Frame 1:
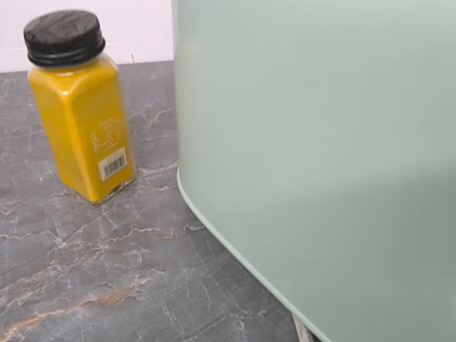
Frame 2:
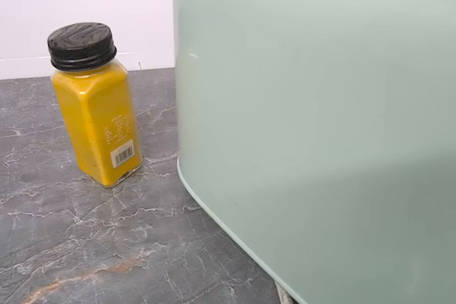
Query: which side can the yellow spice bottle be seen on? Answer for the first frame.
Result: left
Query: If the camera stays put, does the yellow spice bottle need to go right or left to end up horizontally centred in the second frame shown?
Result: right
